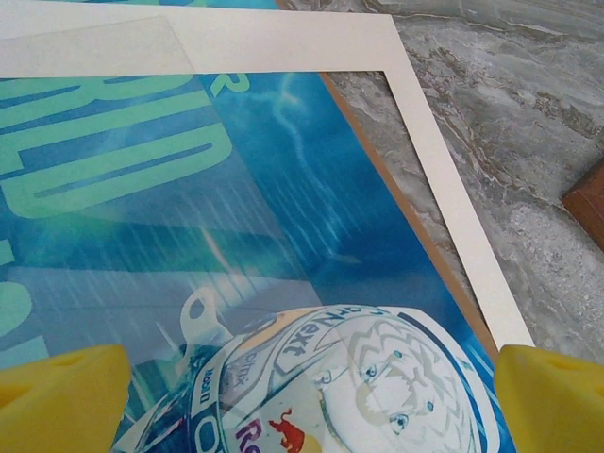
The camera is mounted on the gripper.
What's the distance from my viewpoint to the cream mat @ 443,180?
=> 233 mm.
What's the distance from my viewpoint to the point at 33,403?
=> 63 mm.
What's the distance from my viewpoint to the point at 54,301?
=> 150 mm.
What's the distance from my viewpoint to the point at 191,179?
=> 185 mm.
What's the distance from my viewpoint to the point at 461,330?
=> 198 mm.
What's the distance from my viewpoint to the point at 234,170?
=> 194 mm.
